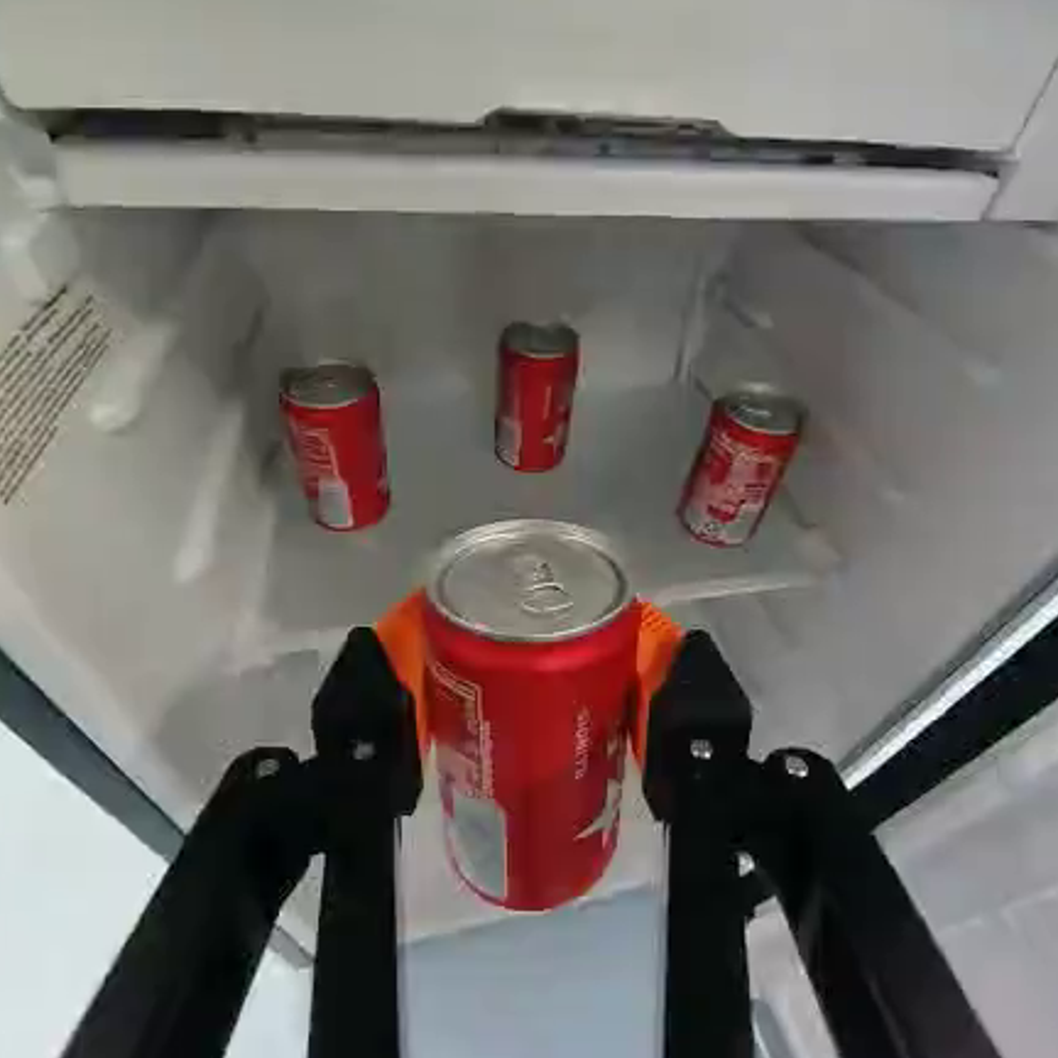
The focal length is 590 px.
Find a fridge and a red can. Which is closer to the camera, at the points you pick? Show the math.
Fridge: pixel (931, 167), depth ~ 22.8 cm
Red can: pixel (540, 356), depth ~ 38.7 cm
Comparison: 22.8 < 38.7
Closer: fridge
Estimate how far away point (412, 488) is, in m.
0.440
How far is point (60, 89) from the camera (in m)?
0.147
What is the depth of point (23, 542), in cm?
16.2
